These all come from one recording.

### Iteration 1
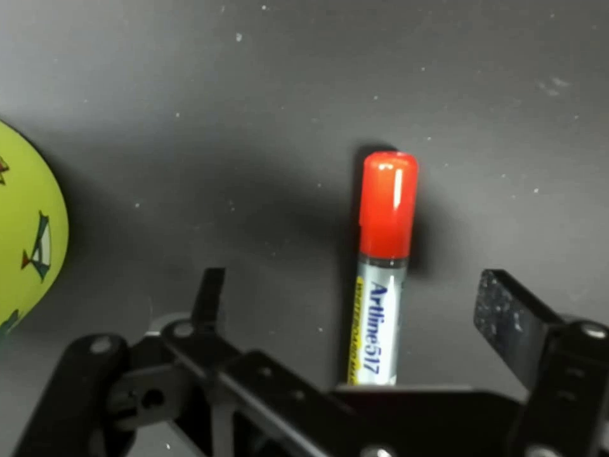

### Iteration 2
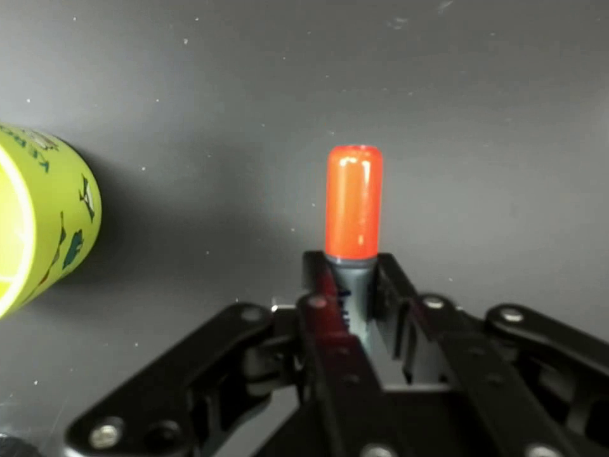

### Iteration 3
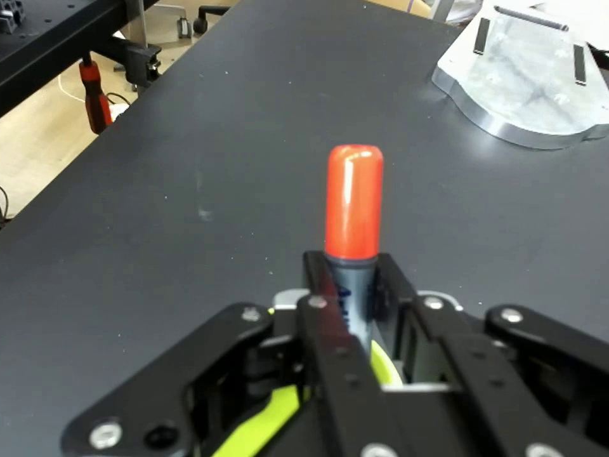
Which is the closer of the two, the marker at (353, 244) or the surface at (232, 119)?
the marker at (353, 244)

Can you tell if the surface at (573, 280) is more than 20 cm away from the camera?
yes

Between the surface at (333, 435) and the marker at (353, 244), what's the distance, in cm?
8.9 cm

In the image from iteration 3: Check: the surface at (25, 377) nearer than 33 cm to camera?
yes

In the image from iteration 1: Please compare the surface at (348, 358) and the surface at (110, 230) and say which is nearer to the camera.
the surface at (110, 230)

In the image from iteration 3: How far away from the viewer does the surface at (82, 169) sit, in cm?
36.2 cm

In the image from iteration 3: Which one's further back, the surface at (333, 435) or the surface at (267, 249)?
the surface at (267, 249)

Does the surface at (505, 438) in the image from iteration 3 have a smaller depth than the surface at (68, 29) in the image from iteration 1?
yes

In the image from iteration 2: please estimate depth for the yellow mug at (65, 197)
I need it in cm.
18.1 cm

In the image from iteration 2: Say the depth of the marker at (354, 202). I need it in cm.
15.8 cm

